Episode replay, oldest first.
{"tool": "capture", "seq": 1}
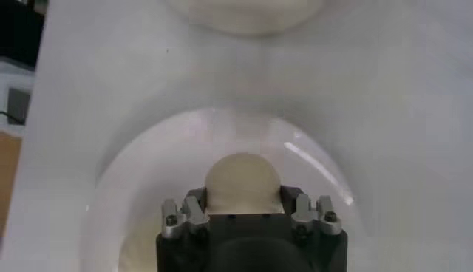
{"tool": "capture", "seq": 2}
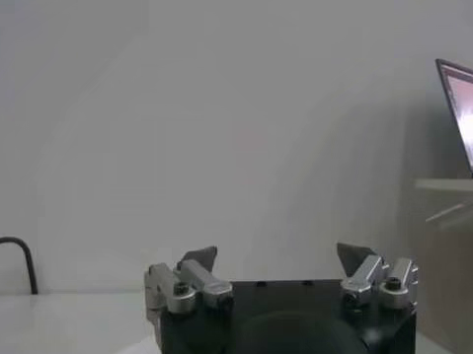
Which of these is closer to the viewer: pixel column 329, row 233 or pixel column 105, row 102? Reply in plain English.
Between pixel column 329, row 233 and pixel column 105, row 102, the one closer to the camera is pixel column 105, row 102.
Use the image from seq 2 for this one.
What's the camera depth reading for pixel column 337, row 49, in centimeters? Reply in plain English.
Pixel column 337, row 49 is at a depth of 64.6 centimeters.
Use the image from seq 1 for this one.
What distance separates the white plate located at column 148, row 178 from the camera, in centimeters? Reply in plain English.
Along the camera's viewing axis, the white plate located at column 148, row 178 is 31.9 centimeters out.
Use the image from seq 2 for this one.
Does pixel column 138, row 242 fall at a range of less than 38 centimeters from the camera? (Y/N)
N
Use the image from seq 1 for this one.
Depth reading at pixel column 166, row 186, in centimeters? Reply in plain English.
Looking through the camera, pixel column 166, row 186 is about 32.4 centimeters away.
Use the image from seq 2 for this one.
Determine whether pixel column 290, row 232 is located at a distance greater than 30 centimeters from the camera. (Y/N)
Y
